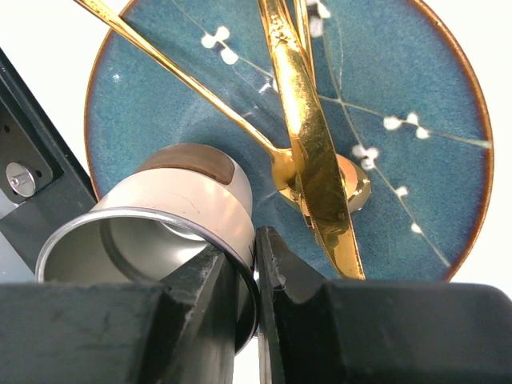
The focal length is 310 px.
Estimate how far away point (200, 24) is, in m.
0.142
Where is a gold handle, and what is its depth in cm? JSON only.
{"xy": [114, 24], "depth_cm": 14.4}
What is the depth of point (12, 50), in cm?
20.4
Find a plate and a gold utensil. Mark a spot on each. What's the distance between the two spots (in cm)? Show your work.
Plate: at (401, 92), depth ≈ 13.1 cm
Gold utensil: at (321, 182), depth ≈ 13.9 cm
Difference in the image plane ≈ 5.0 cm
Depth difference = 13.9 - 13.1 = 0.8 cm
Distance = sqrt(difference in the image plane^2 + depth difference^2) = sqrt(5.0^2 + 0.8^2) = 5.1 cm
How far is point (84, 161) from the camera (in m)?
0.232
